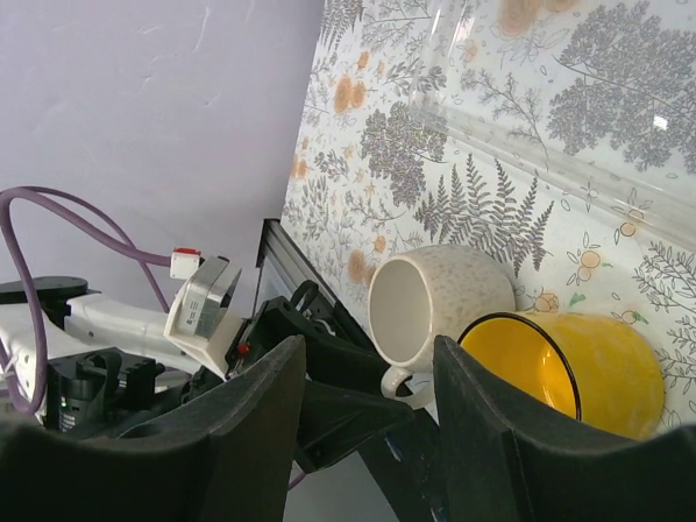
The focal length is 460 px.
### If the image were rotated a full 360 degrees, which side would the yellow mug located at (586, 364) be on, left or right?
a) right
b) left
a

### Would nudging the yellow mug located at (586, 364) leftward in the camera's view give it more room from the cream mug located at (440, 305)?
a) no
b) yes
a

